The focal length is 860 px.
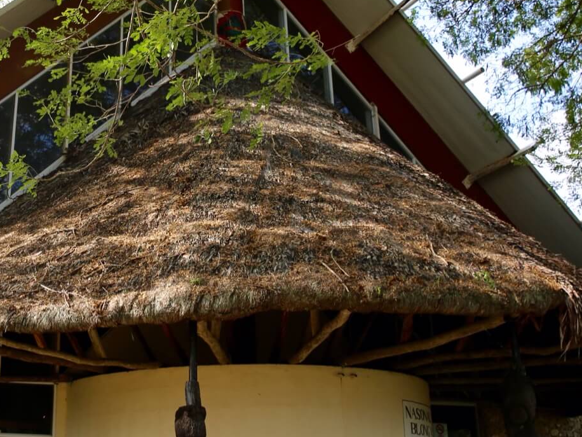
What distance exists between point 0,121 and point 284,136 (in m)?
3.97

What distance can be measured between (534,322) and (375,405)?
1.95 meters

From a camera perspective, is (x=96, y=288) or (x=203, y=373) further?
(x=203, y=373)

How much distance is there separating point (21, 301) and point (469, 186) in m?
8.93

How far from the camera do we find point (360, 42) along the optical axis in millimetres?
14138

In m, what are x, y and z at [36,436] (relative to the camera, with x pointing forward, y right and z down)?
(10.34, -3.14, 2.71)

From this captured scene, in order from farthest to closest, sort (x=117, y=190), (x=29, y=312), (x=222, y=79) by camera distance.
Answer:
1. (x=222, y=79)
2. (x=117, y=190)
3. (x=29, y=312)

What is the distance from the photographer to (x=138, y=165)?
952 centimetres

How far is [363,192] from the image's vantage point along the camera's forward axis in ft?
28.4

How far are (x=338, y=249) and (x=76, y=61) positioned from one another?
18.6 feet

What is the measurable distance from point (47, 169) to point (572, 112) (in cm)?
680

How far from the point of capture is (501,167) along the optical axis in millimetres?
13972

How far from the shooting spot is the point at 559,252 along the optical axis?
46.6 feet

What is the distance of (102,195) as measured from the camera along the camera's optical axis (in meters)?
8.86

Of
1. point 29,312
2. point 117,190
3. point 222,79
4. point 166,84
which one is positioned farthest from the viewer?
point 166,84

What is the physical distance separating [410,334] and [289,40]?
3.68 m

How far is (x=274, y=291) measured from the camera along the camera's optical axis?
652 centimetres

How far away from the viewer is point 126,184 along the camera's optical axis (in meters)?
8.99

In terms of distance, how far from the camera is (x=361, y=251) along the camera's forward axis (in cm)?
718

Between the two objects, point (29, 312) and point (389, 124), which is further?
point (389, 124)

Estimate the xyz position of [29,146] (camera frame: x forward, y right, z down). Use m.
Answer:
(11.17, -3.51, -0.97)

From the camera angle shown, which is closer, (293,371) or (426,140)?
(293,371)

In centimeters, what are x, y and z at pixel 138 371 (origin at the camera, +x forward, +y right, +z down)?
(943, -169, 170)
